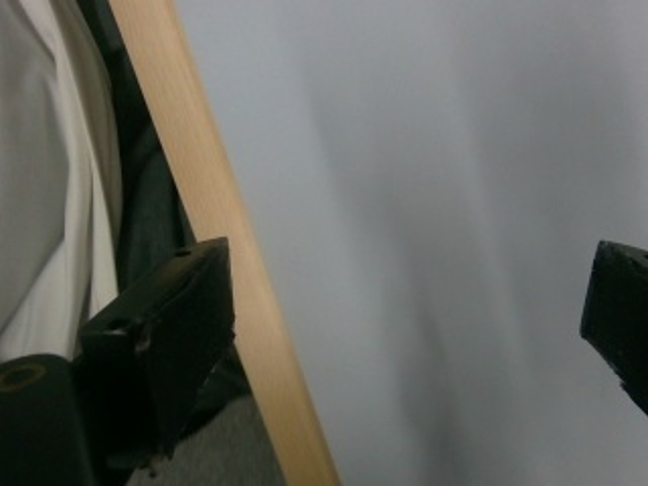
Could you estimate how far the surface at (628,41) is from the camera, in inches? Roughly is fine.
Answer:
6
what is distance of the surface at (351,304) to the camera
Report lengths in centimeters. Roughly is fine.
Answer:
19
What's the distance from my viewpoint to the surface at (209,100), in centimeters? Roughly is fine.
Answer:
18
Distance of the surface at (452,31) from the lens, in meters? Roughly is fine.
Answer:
0.17
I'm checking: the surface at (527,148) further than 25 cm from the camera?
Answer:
no
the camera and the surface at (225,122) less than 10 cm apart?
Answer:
no
